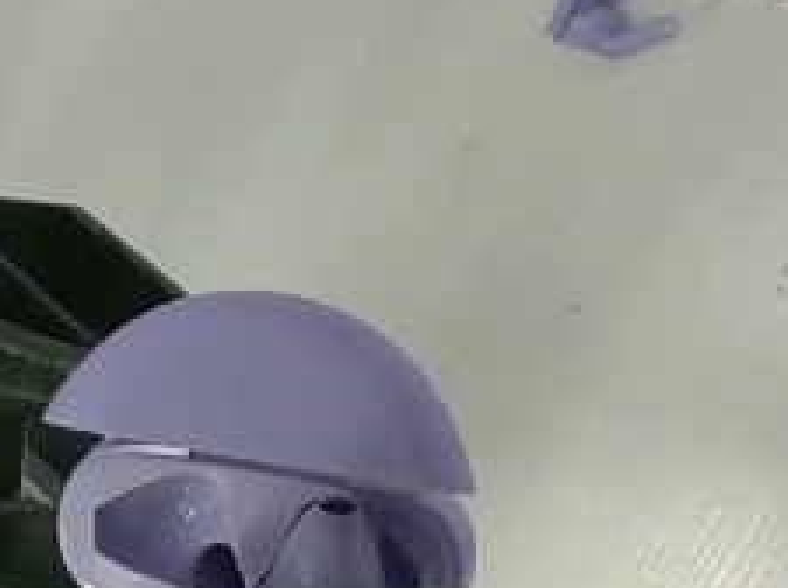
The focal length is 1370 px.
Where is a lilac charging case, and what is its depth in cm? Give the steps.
Location: (278, 474)
Opposite edges: (103, 441), (460, 495)
Size in the image = √((460 - 103)² + (495 - 441)²) = 361 px
Actual size ≈ 4.1 cm
Distance from the camera = focal length × actual size / size in the image = 1370 × 4.1 / 361 = 15.6 cm
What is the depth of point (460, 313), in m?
0.464
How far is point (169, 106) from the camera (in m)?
0.539
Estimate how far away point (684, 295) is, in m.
0.418
